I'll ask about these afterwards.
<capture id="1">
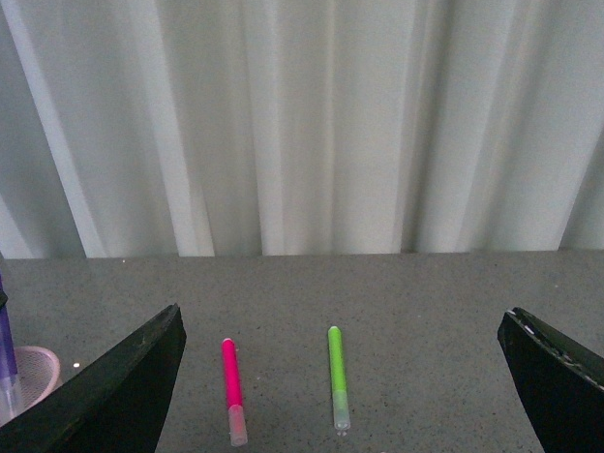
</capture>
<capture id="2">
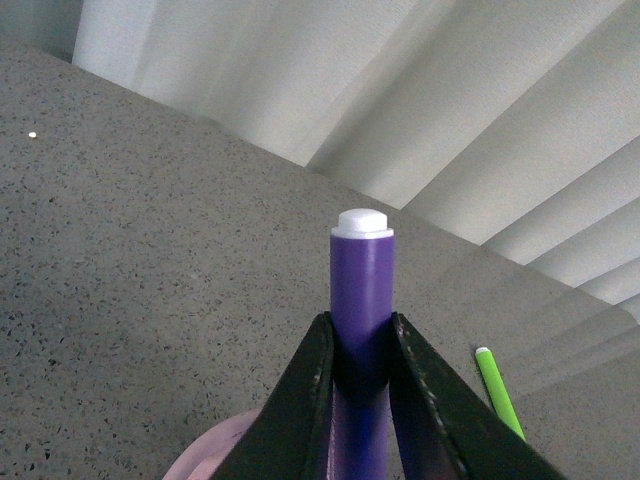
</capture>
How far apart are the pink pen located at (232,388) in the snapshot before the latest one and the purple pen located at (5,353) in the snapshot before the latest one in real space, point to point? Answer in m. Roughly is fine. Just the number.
0.21

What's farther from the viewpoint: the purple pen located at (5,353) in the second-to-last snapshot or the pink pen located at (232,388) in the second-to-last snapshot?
pink pen

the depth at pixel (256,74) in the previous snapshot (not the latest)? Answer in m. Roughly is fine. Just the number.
0.52

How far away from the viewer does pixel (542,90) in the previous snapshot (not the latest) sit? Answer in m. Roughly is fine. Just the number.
0.55

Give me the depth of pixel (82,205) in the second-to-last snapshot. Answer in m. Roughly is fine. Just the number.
0.60

